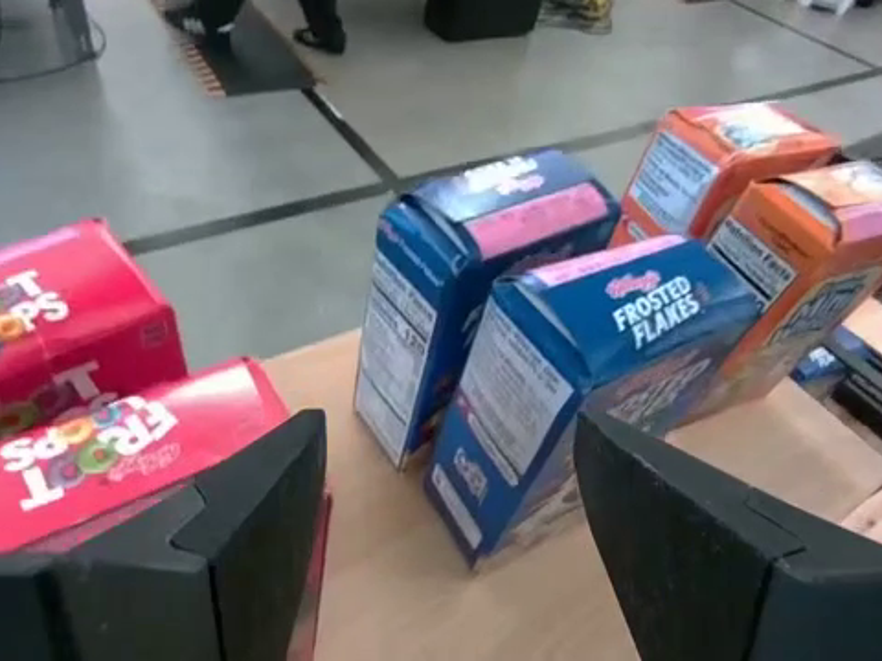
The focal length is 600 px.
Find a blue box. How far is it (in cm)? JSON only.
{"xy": [504, 219], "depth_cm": 17.8}
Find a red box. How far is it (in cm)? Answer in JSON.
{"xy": [22, 333], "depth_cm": 12.8}
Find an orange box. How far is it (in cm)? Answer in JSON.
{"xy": [721, 145], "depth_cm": 24.3}
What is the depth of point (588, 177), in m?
0.199
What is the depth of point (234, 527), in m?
0.064
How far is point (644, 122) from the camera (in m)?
2.874
